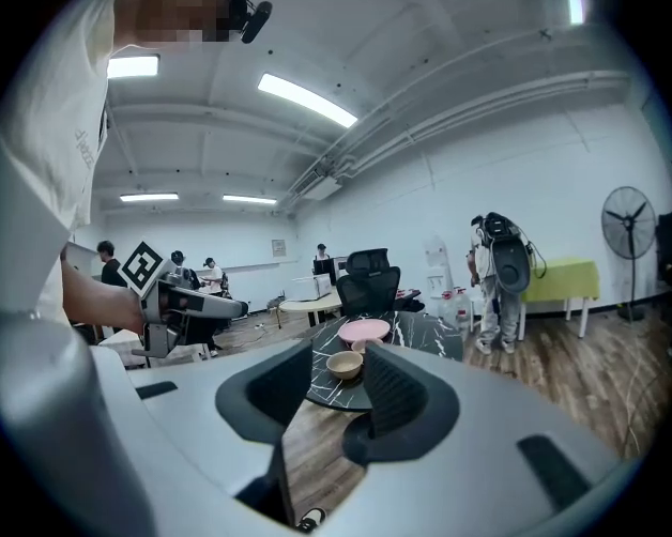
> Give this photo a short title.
Gripper Facing Dishes on a Marbled Table
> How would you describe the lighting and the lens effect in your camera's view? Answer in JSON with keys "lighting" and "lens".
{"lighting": "bright overhead strip lights", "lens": "wide fisheye with dark corners"}
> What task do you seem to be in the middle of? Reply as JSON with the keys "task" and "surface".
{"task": "handling dishes with a gripper", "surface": "dark marbled table"}
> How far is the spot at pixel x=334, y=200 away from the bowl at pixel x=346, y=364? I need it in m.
3.90
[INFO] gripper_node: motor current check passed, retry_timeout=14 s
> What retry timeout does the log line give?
14 s
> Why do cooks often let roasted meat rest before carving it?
Resting helps the meat hold on to more of its juices when it is cut.
